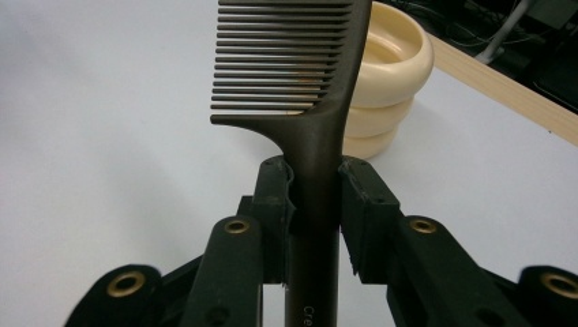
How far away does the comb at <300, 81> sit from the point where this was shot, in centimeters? 8.4
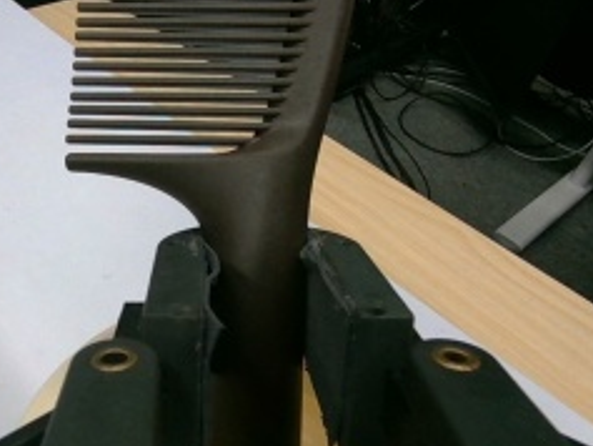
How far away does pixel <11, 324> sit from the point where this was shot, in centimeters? 22.2
